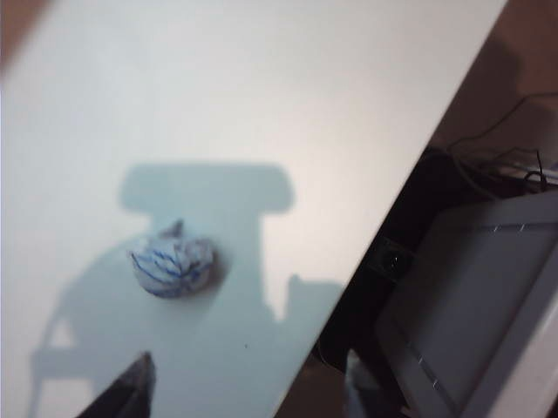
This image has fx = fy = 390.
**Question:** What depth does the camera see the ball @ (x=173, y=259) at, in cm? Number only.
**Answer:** 18.6

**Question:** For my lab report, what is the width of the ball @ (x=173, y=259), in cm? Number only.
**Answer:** 3.9

